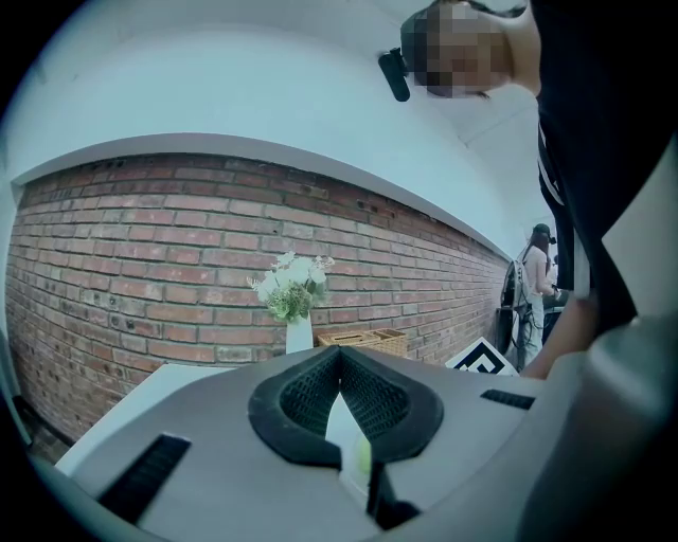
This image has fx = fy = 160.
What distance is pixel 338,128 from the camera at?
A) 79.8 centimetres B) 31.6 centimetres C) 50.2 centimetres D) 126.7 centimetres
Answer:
C
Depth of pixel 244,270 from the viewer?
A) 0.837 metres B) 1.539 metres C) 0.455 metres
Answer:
C
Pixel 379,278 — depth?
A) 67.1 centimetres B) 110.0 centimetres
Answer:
A
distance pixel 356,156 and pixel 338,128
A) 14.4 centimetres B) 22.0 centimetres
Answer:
A
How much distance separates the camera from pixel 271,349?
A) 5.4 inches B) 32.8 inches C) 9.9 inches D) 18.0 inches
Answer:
D
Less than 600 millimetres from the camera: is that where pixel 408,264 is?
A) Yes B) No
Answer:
B
